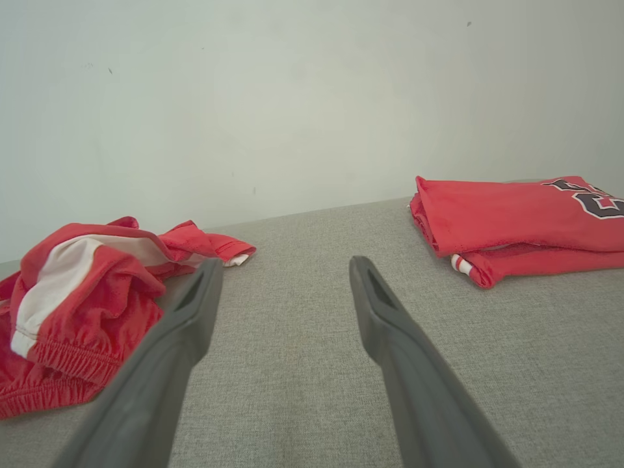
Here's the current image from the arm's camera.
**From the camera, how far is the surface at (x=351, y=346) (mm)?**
Approximately 225 millimetres.

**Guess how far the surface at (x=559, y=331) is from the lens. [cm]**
Approximately 21.5 centimetres.

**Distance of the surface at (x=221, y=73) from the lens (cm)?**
Approximately 54.9 centimetres.

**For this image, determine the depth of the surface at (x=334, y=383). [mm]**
Approximately 201 millimetres.

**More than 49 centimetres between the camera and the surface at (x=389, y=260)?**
No.

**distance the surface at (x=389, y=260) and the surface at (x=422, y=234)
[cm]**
Approximately 6.4 centimetres.

